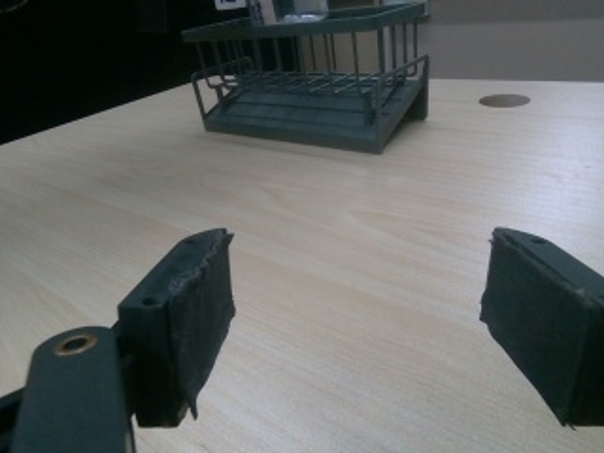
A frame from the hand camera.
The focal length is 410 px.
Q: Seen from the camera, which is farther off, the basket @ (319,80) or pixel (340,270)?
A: The basket @ (319,80)
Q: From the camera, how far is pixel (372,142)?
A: Roughly 35.3 cm
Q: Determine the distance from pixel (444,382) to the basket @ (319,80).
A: Roughly 37.2 cm
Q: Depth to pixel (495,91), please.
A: Roughly 46.9 cm
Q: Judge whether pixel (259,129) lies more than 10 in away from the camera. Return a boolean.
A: True
